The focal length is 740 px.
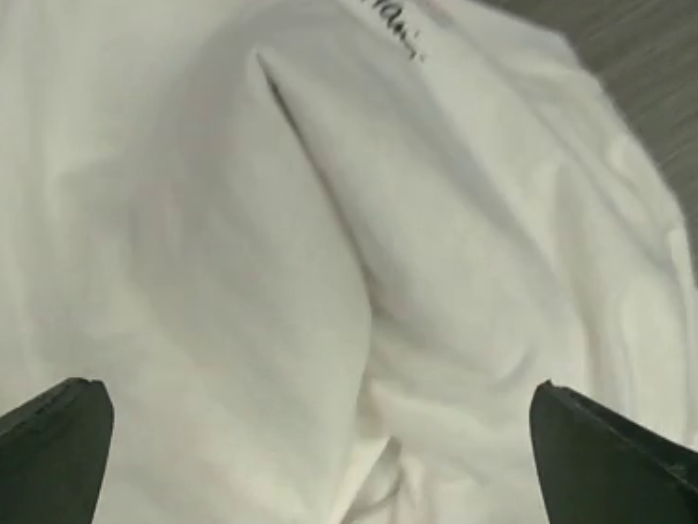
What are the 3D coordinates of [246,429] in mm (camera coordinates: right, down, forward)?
(-45, 74, 320)

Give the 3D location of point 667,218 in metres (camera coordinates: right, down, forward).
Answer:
(0.139, -0.019, 0.325)

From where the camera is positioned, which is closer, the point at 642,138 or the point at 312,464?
the point at 312,464

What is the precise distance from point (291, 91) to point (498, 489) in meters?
0.181

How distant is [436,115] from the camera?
287 mm

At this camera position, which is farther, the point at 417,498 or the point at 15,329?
the point at 15,329

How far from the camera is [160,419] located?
0.336 metres

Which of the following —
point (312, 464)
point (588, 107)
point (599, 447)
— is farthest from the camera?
point (588, 107)

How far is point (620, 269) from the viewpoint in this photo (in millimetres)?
294

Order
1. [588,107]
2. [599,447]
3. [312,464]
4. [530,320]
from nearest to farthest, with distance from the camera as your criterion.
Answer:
1. [599,447]
2. [530,320]
3. [312,464]
4. [588,107]

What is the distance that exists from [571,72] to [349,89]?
0.478 ft

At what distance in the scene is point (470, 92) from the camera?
30.1 cm

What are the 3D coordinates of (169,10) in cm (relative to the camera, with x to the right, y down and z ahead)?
(-8.4, -11.7, 34.9)

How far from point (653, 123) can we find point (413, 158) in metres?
0.162

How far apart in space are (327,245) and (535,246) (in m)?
0.089

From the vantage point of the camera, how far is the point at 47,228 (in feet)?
1.124

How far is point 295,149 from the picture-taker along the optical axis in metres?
0.235

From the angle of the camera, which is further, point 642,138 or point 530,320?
point 642,138

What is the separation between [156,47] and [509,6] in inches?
6.53

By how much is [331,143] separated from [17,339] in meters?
0.196

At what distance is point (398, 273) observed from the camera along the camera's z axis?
257 millimetres

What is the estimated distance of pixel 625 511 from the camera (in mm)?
102

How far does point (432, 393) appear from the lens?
11.56 inches
